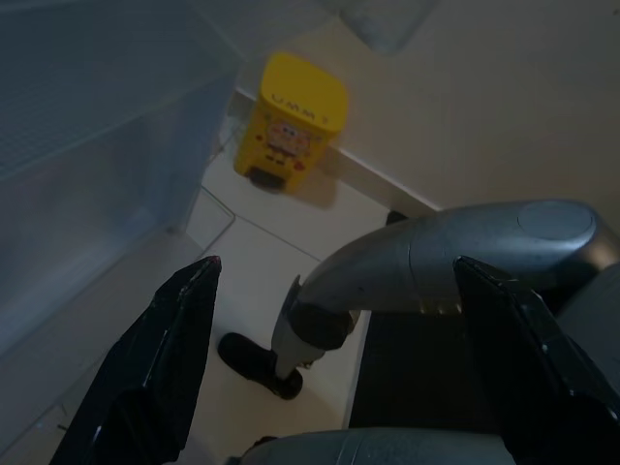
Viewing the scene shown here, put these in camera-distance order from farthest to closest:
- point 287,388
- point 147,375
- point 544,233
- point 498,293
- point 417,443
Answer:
point 287,388 > point 544,233 > point 417,443 > point 498,293 > point 147,375

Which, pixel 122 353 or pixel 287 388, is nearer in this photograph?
pixel 122 353

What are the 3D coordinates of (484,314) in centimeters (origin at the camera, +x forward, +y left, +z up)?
(9.5, -4.2, -2.0)

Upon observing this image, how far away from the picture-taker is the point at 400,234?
0.38 meters

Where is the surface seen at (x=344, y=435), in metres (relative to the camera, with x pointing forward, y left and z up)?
(0.281, -0.023, -0.149)

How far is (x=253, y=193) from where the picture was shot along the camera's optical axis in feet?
3.47

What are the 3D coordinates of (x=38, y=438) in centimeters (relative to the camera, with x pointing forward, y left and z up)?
(56.4, 40.7, -30.7)

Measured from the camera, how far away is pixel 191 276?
0.10 m

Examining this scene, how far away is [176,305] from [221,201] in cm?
93.9

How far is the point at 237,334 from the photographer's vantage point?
0.81 metres

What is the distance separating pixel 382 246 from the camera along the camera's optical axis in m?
0.40

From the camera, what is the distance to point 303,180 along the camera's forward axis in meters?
1.17

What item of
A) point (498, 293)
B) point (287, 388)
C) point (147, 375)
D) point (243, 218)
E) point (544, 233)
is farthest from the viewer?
point (243, 218)

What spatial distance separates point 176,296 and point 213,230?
86.4 cm

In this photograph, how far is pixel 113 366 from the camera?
7.1 cm

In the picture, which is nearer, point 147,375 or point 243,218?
point 147,375

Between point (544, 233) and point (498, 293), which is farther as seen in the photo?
point (544, 233)

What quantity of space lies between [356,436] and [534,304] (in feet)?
0.75

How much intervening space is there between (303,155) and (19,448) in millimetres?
797

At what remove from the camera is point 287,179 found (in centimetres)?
108.7

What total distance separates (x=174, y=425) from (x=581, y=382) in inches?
3.01

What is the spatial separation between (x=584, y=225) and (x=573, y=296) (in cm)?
5.9

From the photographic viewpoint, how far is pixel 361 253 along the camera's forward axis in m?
0.42
